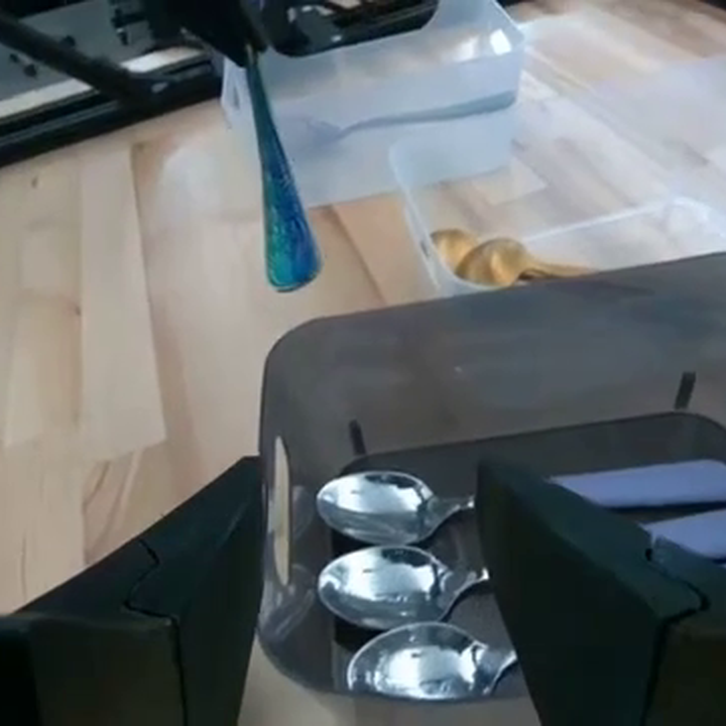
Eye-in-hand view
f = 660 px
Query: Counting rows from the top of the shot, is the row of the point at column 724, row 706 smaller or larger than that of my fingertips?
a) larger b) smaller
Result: a
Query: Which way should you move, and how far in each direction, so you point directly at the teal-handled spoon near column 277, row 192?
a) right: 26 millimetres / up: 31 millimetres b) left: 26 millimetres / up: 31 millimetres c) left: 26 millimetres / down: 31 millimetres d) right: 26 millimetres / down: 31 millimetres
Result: b
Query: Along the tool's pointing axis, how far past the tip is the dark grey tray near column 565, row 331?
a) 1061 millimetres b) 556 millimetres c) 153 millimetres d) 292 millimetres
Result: c
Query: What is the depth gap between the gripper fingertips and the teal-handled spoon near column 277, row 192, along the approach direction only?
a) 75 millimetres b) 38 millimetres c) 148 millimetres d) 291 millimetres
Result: c
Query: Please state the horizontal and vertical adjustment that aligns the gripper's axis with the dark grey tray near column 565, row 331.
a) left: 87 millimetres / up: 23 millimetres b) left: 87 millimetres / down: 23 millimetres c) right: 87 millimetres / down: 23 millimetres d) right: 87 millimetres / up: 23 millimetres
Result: c
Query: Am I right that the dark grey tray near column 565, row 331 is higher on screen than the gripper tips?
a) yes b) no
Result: a
